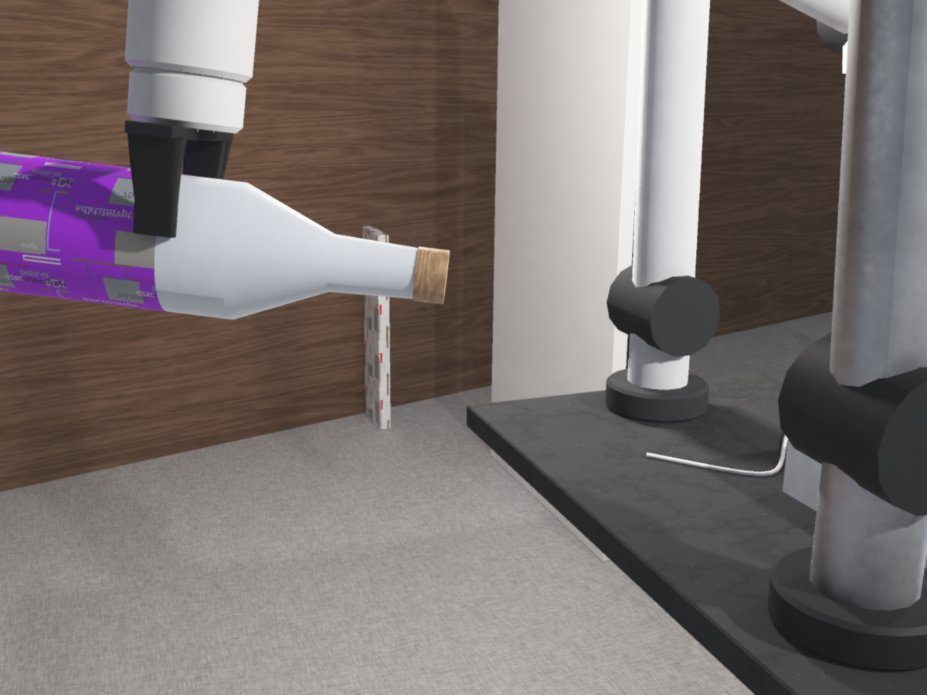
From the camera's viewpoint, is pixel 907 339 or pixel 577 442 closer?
pixel 907 339

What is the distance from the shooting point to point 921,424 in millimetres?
699

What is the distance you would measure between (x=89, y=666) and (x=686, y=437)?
169.5cm

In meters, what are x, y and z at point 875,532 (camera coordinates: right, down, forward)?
(0.297, 0.134, 0.745)

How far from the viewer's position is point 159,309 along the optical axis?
22.21 inches

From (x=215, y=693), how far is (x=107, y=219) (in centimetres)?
192.5

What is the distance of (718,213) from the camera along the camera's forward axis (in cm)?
498.5

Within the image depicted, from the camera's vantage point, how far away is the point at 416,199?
3.940m

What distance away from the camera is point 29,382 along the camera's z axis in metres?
3.236

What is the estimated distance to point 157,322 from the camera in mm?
3440

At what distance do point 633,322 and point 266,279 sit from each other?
2.529ft

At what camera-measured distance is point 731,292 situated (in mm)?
5181

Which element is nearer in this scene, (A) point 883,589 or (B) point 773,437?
(A) point 883,589

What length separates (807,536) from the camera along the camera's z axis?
3.137 ft

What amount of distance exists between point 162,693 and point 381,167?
2.150 m

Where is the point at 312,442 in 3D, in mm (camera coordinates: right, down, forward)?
(-542, 342, 3701)

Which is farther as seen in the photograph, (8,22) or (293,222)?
(8,22)
